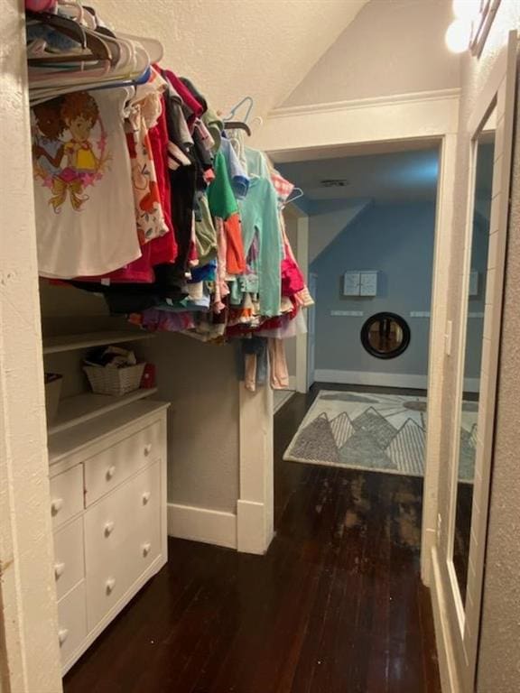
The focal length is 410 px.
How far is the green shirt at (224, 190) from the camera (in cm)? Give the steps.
Opposite edges: (217, 151), (233, 214)
Actual size: about 20.1 cm
Size in pixels = sqrt((233 - 217)^2 + (214 - 151)^2) = 65 px
Distance = focal length * actual size / size in pixels = 410 * 20.1 / 65 = 126.8 cm
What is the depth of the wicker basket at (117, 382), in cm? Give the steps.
Opposite edges: (83, 371), (144, 371)
Actual size: about 28.9 cm
Size in pixels = 144 - 83 = 61 px
Distance = focal length * actual size / size in pixels = 410 * 28.9 / 61 = 194.2 cm
